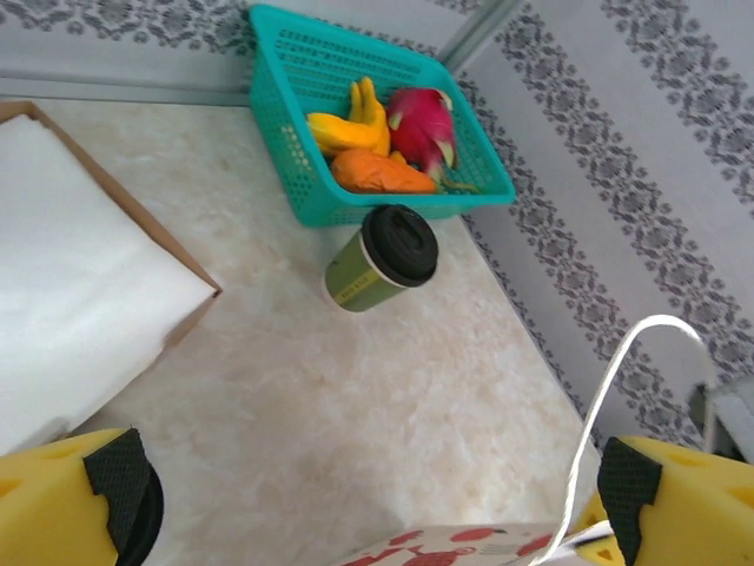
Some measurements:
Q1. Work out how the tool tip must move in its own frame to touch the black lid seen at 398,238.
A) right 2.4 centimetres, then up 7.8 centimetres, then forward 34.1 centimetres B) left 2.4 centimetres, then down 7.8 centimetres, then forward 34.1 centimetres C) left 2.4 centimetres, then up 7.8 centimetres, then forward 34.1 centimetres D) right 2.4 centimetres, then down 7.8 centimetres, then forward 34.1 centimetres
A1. D) right 2.4 centimetres, then down 7.8 centimetres, then forward 34.1 centimetres

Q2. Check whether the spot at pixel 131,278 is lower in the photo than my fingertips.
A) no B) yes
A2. A) no

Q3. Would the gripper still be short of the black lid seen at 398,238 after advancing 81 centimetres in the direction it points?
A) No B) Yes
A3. A) No

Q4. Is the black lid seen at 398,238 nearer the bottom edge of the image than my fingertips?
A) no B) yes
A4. A) no

